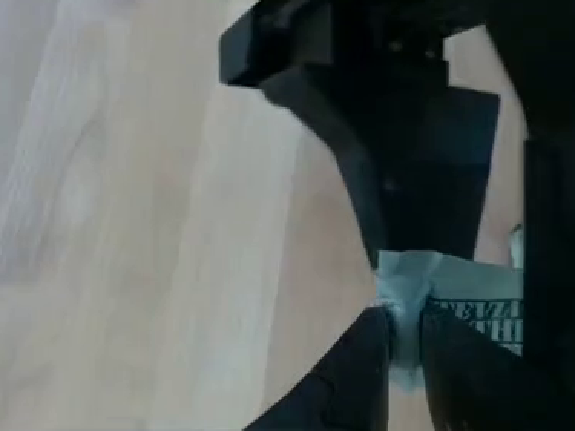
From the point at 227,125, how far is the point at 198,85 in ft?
0.091

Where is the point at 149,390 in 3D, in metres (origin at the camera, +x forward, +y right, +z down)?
(0.212, -0.056, 0.073)

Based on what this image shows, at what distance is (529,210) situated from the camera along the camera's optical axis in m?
0.075

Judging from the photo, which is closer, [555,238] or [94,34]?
[555,238]

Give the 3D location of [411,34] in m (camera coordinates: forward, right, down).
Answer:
(0.116, 0.030, -0.043)

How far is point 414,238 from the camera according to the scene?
4.47 inches

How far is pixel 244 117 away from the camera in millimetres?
240

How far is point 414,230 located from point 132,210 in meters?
0.160

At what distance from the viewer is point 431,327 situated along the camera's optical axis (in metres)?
0.092

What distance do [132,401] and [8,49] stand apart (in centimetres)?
19.7

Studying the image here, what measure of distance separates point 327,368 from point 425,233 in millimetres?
52

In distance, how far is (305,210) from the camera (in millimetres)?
219

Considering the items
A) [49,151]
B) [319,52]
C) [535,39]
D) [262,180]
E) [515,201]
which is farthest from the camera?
[49,151]

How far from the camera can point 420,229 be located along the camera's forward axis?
0.114 metres

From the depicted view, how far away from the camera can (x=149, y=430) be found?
20.7 cm

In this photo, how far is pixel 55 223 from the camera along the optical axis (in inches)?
9.73

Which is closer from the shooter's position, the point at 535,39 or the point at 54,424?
the point at 535,39

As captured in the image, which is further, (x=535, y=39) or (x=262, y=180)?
(x=262, y=180)

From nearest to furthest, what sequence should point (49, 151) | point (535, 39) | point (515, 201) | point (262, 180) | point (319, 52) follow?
point (535, 39) → point (319, 52) → point (515, 201) → point (262, 180) → point (49, 151)

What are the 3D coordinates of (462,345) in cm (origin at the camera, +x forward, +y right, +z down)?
(8.0, 3.0, 2.2)

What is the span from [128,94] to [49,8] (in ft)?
0.248

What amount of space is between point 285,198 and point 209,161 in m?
0.042

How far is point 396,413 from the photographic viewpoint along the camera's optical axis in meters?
0.185
